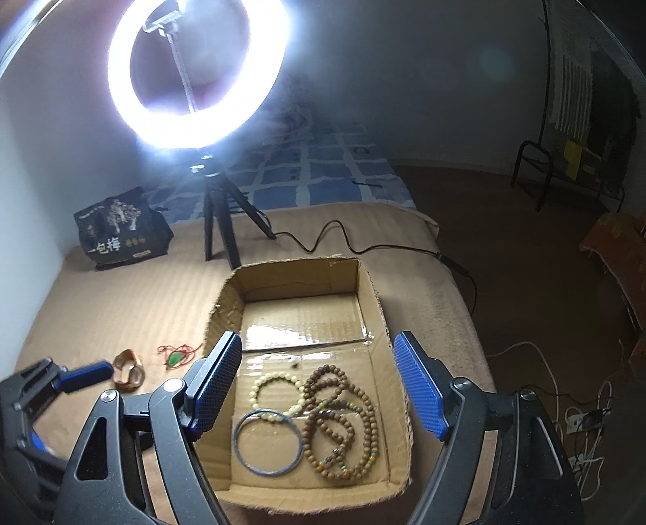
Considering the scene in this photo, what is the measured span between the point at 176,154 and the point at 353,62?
3.563 feet

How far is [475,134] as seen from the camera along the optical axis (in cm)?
127.3

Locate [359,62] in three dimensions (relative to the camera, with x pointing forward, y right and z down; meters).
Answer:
(1.050, 0.241, -1.179)

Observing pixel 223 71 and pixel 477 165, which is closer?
pixel 223 71

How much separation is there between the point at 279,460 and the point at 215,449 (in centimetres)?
6.2

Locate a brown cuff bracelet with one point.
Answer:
(128, 370)

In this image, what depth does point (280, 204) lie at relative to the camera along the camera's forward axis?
562 millimetres

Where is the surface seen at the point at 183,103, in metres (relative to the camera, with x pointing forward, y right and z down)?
(0.223, -0.165, -0.203)

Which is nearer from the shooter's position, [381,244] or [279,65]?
[279,65]

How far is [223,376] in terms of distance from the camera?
8.9 cm

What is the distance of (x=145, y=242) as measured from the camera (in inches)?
16.33

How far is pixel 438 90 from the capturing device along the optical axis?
1116 millimetres

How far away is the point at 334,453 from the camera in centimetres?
18.1

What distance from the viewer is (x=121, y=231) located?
1.303 feet

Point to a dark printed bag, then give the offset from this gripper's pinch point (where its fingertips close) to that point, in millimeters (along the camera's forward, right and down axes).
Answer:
[121,230], offset (267, -412, -115)

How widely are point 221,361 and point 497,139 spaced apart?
200.5 cm

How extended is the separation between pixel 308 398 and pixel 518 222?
4.535 feet

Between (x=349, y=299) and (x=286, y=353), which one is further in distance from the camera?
(x=349, y=299)

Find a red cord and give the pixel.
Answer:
(176, 358)

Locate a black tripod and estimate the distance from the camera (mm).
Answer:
[227,230], 332 mm

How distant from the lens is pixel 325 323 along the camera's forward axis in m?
0.300

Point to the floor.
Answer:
[565, 404]

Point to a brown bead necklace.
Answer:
[343,420]
